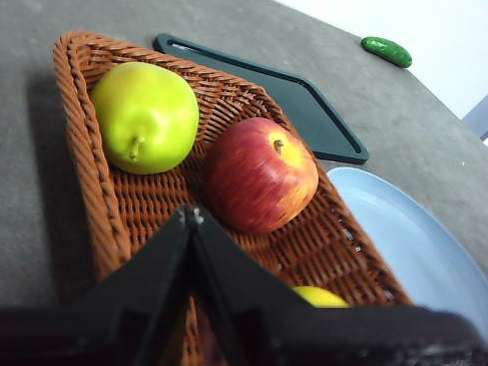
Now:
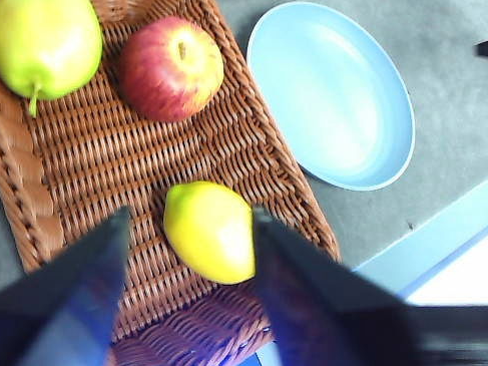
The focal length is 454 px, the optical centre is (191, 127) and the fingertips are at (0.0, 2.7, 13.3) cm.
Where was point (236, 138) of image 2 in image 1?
[330, 265]
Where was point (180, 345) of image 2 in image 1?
out of view
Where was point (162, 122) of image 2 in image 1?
[240, 234]
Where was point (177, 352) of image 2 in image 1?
out of view
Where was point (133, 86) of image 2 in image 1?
[227, 172]
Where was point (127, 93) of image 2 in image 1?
[214, 187]
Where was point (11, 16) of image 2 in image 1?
[126, 75]
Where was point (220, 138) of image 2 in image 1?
[308, 265]
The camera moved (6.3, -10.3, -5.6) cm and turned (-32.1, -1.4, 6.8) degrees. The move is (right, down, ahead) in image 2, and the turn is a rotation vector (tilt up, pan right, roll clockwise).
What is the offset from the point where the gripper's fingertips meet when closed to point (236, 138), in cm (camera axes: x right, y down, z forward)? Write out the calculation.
Same point in image 1: (330, 265)
Lens distortion: small
Without the rotation = (330, 265) rotated by (32.1, 1.4, -6.8) degrees = (343, -14)
Parallax in y = -14 - 138 = -152 px
Pixels from centre = -14 - 127 = -141 px
Depth = (focal length * move down - pixels from centre * move ahead) / parallax = (454 * (-10.3) - (-141) * (-5.6)) / (-152) = (-4676.2 - 789.6) / (-152) = -5465.8 / (-152) = 36.0 cm
Right of the camera = (x - centre x) * depth / focal length = (236 - 191) * 36.0 / 454 = 3.6 cm
Down from the camera = (y - centre y) * depth / focal length = (138 - 127) * 36.0 / 454 = 0.9 cm
Offset = (right, down, depth) - fingertips = (3.6, 0.9, 36.0) - (0.0, 2.7, 13.3) = (3.6, -1.8, 22.7) cm
Would closing now pinch that exact spot? no
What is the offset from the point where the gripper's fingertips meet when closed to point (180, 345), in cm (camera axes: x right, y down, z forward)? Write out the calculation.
Same point in image 1: out of view, so can't triangulate
Depth by eye ~ 27.4 cm
Right of the camera ~ -0.6 cm
Down from the camera ~ 13.0 cm
Offset = (right, down, depth) - fingertips = (-0.6, 13.0, 27.4) - (0.0, 2.7, 13.3) = (-0.6, 10.3, 14.1) cm
Would closing now pinch that exact spot? no
